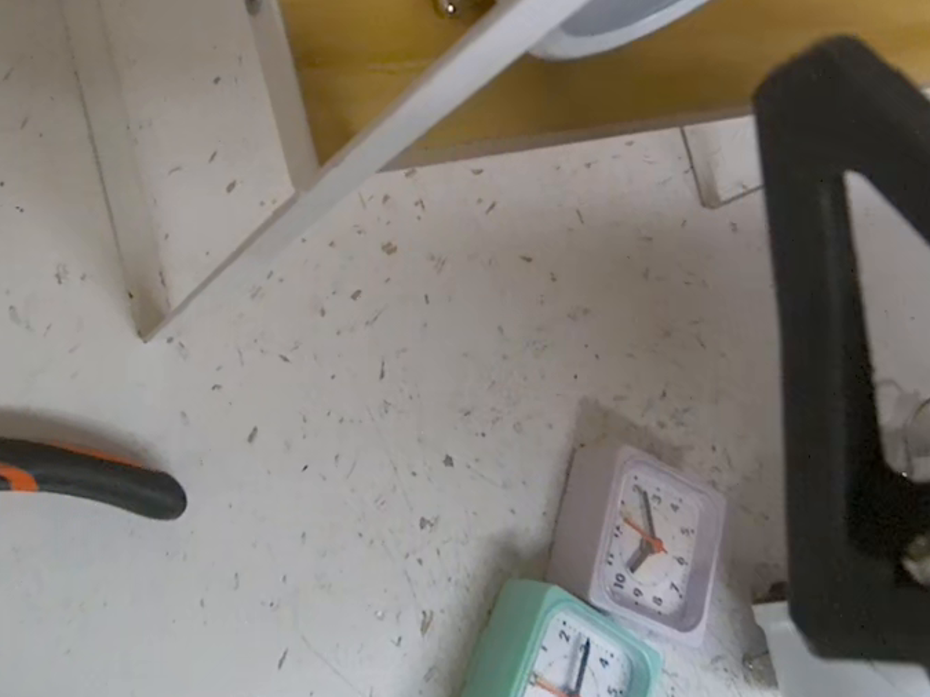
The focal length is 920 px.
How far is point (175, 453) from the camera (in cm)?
29.8
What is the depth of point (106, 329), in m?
0.296
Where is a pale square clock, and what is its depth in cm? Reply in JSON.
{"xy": [649, 544], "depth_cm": 35.9}
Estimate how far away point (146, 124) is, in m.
0.317
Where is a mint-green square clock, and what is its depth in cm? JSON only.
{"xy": [555, 694], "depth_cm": 31.7}
